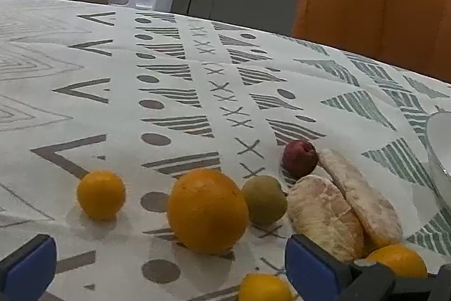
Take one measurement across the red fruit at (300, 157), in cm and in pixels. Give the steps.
Physical size ≈ 2.6 cm
Opposite edges: (280, 167), (315, 150)
Size in the image = √((315 − 280)² + (167 − 150)²) = 39 px
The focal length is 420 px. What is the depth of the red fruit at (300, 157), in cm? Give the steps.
Distance = focal length × physical size ÷ size in the image = 420 × 2.6 ÷ 39 = 28.0 cm
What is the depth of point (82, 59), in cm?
35.8
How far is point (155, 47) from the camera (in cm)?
40.6
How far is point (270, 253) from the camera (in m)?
0.217
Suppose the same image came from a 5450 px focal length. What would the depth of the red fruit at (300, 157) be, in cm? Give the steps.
Distance = focal length × physical size ÷ size in the image = 5450 × 2.6 ÷ 39 = 363.3 cm
